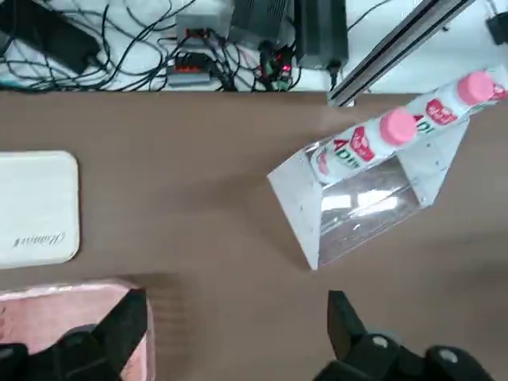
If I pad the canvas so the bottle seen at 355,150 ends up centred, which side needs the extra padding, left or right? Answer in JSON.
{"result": "right"}

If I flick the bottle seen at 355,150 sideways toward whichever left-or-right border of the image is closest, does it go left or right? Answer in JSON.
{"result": "right"}

